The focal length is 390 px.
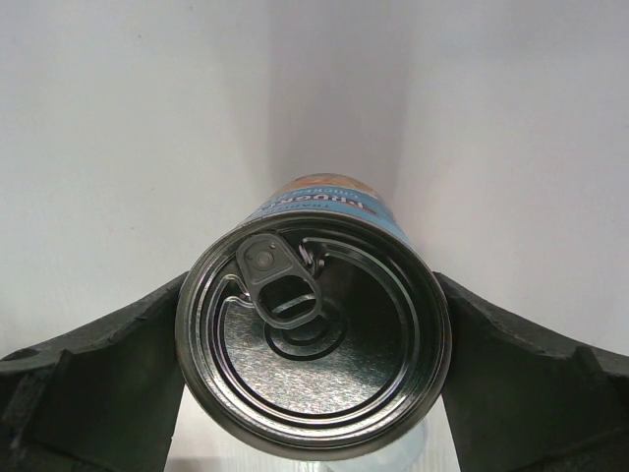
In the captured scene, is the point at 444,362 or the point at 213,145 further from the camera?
the point at 213,145

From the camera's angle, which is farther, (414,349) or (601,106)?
(601,106)

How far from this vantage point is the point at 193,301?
0.385 feet

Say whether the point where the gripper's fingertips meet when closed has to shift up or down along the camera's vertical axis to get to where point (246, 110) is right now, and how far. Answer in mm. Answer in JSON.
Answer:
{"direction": "up", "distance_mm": 97}

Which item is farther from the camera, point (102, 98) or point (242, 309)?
point (102, 98)

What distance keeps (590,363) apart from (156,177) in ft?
0.846

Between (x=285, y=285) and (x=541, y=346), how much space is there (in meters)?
0.069

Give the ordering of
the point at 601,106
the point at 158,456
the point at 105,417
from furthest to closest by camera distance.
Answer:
the point at 601,106
the point at 158,456
the point at 105,417

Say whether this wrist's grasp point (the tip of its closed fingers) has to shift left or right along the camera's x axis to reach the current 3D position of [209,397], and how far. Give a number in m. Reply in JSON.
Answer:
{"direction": "left", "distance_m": 0.032}

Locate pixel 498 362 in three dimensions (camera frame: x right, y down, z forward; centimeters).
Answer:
(4.0, 2.8, 8.5)

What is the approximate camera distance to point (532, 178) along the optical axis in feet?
0.801

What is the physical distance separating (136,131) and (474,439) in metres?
0.255

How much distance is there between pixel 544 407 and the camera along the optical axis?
0.223 ft

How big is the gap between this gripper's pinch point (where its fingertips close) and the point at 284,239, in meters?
0.039

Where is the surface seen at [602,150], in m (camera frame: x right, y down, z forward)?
(0.179, -0.053, 0.238)

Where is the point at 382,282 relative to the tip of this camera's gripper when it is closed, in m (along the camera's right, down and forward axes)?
(0.021, -0.003, -0.034)

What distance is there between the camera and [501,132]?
23.9cm

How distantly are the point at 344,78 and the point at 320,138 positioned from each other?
3.9 centimetres

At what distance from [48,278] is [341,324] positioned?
0.865 ft

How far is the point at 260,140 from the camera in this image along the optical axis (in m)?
0.250

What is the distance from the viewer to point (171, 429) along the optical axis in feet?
0.383

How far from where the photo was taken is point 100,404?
78mm

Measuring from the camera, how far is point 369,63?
0.235 m

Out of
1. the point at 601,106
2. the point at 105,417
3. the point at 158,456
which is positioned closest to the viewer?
the point at 105,417

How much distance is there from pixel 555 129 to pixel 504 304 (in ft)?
0.389

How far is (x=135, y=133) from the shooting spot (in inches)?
10.00

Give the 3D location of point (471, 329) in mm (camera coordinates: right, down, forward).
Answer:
(40, 25, 101)
